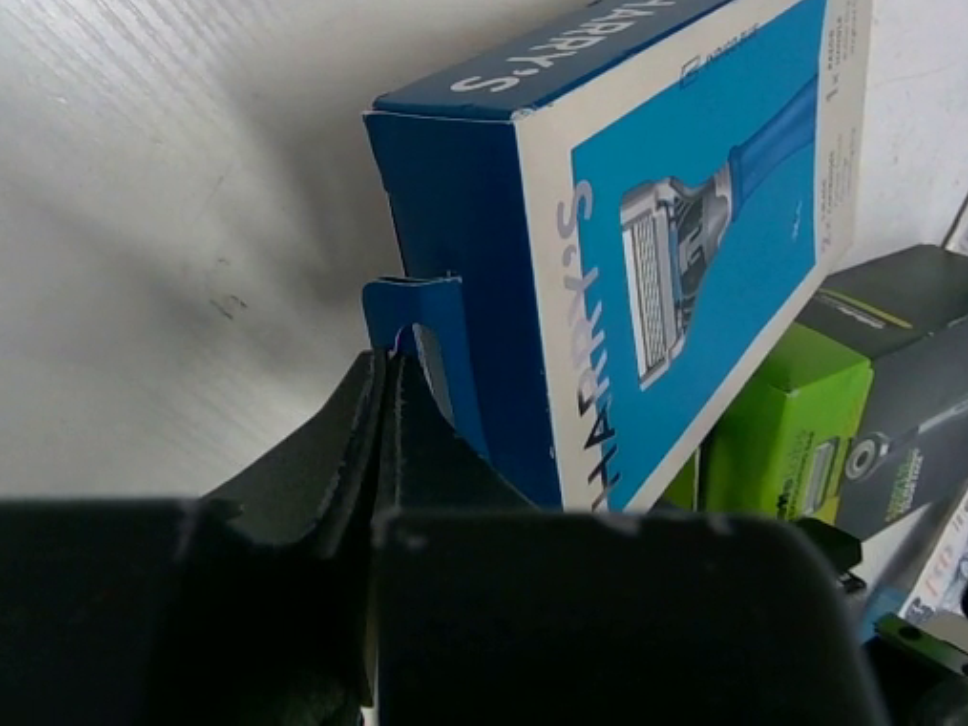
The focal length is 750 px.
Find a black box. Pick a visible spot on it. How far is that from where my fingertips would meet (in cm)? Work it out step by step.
Where the fingertips would meet: at (394, 362), depth ≈ 14.9 cm
Black box: at (940, 320), depth ≈ 29.3 cm
Forward = object depth - fingertip depth = 29.3 - 14.9 = 14.4 cm
Right of the fingertips ≈ 21.1 cm
Down from the fingertips ≈ 0.0 cm
Straight-line distance = sqrt(forward^2 + right^2 + down^2) = sqrt(14.4^2 + 21.1^2 + 0.0^2) = 25.5 cm
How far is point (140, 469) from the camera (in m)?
0.194
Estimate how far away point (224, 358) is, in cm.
19.6
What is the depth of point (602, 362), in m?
0.154
